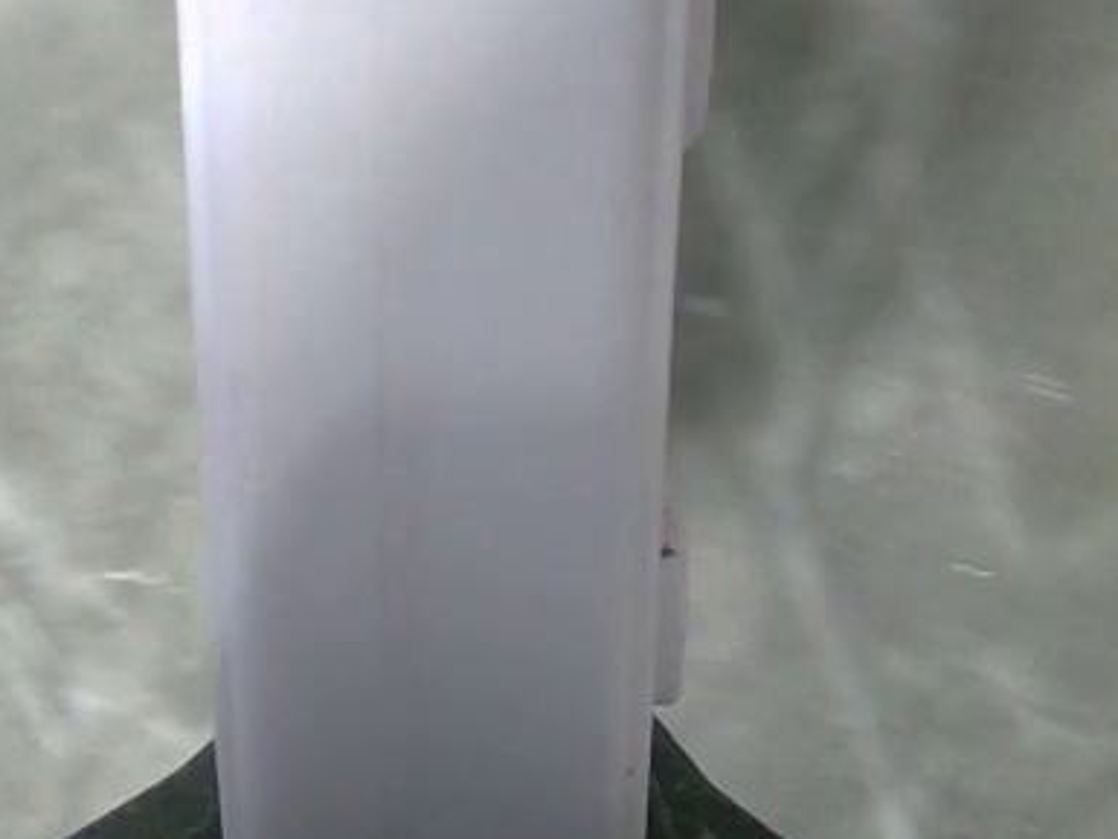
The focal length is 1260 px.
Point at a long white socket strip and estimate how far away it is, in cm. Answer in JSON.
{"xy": [442, 42], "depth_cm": 7.1}
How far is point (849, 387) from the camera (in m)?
0.180
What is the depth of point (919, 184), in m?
0.167
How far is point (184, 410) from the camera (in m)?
0.191
